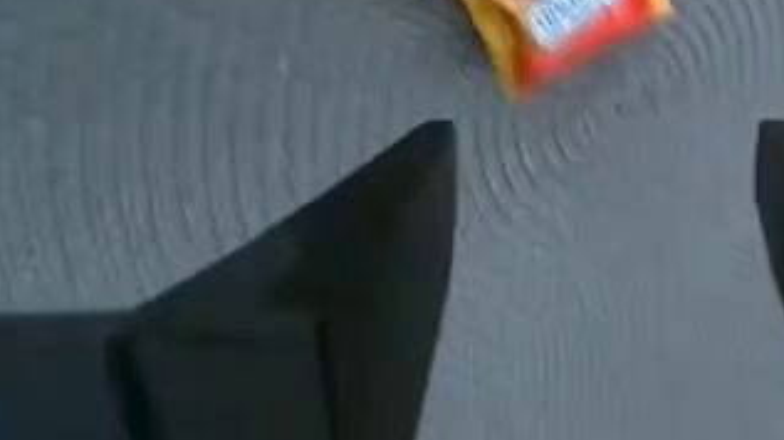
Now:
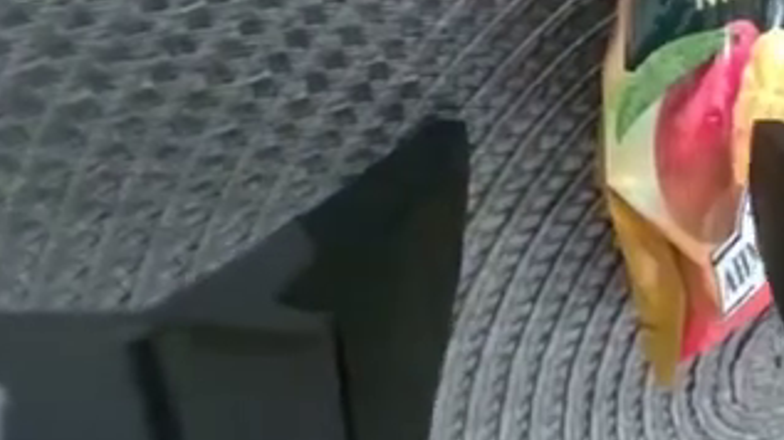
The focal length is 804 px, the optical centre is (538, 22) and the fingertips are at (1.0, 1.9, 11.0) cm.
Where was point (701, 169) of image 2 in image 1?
out of view
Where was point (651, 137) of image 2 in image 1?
out of view
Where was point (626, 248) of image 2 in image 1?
[474, 16]
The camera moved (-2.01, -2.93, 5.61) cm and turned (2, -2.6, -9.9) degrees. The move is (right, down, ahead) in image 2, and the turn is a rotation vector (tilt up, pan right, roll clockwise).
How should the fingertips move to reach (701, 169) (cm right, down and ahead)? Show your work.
In image 1: out of view, so can't triangulate
Estimated depth ≈ 10.0 cm
Right of the camera = (x - centre x) · depth / focal length = (701 - 538) · 10.0 / 804 = 2.0 cm
Down from the camera = (y - centre y) · depth / focal length = (169 - 22) · 10.0 / 804 = 1.8 cm
Offset = (right, down, depth) - fingertips = (2.0, 1.8, 10.0) - (1.0, 1.9, 11.0) = (1.0, -0.1, -1.0) cm
If I closed now, would that point be between the fingertips? yes
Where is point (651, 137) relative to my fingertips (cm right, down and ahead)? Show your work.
In image 1: out of view, so can't triangulate
Estimated depth ≈ 9.9 cm
Right of the camera = (x - centre x) · depth / focal length = (651 - 538) · 9.9 / 804 = 1.4 cm
Down from the camera = (y - centre y) · depth / focal length = (137 - 22) · 9.9 / 804 = 1.4 cm
Offset = (right, down, depth) - fingertips = (1.4, 1.4, 9.9) - (1.0, 1.9, 11.0) = (0.4, -0.5, -1.1) cm
If I closed now, would that point be between the fingertips? yes
